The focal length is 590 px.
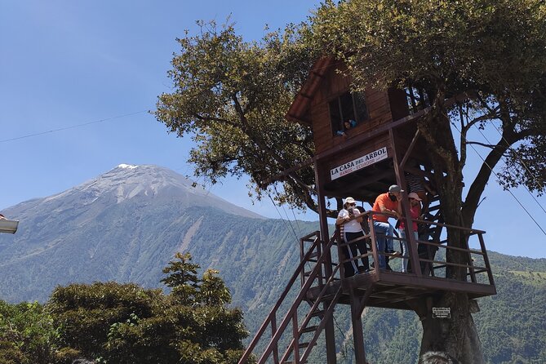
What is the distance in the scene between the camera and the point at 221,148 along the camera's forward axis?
2305cm

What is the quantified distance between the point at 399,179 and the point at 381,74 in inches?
116

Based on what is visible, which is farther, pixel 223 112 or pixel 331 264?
pixel 223 112

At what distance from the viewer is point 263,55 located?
20.4 metres

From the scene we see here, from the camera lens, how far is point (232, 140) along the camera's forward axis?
74.2 ft

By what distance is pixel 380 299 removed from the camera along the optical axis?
17453mm

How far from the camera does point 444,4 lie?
48.2ft

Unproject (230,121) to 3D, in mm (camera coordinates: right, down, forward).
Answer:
(-1491, -2136, 20891)

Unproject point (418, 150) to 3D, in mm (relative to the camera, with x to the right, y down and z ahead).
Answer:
(4539, -982, 18578)

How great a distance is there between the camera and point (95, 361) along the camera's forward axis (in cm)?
2294

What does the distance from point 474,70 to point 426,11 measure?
2.23 m

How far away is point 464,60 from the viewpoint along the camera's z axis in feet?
51.2

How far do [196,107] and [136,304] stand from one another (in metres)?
10.0

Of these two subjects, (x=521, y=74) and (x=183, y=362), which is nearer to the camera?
(x=521, y=74)

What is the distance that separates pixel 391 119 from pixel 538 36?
4.42 m

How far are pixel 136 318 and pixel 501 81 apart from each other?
16908 millimetres

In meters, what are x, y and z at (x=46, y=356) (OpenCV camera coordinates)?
(-8.23, 6.35, 21.66)

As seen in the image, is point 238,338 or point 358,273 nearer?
point 358,273

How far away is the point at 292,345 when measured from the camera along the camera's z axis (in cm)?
1469

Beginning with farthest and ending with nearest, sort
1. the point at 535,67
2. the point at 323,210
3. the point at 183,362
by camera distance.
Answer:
the point at 183,362 > the point at 323,210 > the point at 535,67

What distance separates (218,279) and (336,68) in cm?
1359

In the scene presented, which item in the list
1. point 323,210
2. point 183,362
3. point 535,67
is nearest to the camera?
point 535,67

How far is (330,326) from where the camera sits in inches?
632
